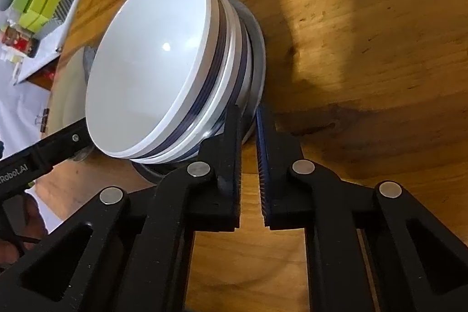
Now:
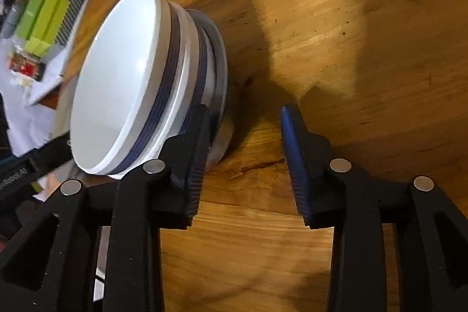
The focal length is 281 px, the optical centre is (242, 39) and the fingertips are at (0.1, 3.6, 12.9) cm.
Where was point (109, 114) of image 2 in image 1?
[134, 97]
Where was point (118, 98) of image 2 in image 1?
[146, 80]
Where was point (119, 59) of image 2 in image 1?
[146, 39]
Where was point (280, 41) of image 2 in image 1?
[325, 12]
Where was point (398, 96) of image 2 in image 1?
[441, 64]
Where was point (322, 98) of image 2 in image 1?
[370, 64]
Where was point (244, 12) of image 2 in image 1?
out of view
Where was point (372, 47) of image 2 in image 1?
[415, 20]
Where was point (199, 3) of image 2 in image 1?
out of view
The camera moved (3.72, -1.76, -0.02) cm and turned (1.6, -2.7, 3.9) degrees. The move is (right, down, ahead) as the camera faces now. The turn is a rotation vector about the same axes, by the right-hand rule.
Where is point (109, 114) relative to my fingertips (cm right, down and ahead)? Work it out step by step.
In image 1: (134, 97)
Lens distortion: too large to triangulate
Depth by eye ≈ 16.8 cm
Right of the camera ≈ -9.0 cm
Down from the camera ≈ 5.0 cm
From the fingertips = (right, down, depth) − fingertips = (-9.0, 5.0, 16.8) − (0.1, 3.6, 12.9) = (-9.1, 1.4, 3.9) cm
Between the fingers? no
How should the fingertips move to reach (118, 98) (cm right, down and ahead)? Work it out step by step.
In image 1: (146, 80)
Lens distortion: too large to triangulate
Depth by eye ≈ 17.1 cm
Right of the camera ≈ -8.3 cm
Down from the camera ≈ 3.9 cm
From the fingertips = (right, down, depth) − fingertips = (-8.3, 3.9, 17.1) − (0.1, 3.6, 12.9) = (-8.4, 0.3, 4.2) cm
Between the fingers? no
